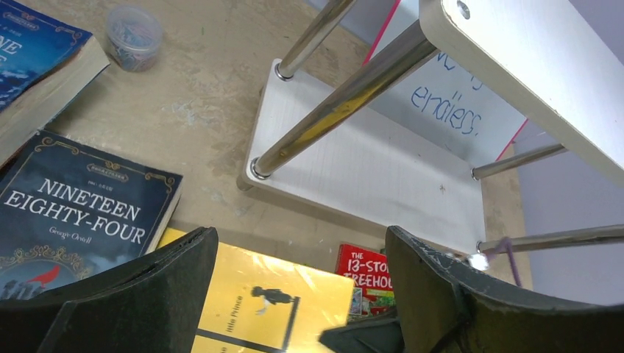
Relative to my gripper, is the red Treehouse book near <366, 275> on the left or the right?
Answer:
Right
Estimate the distance from the camera to the red Treehouse book near <366, 275>.
Answer:
Approx. 0.486 meters
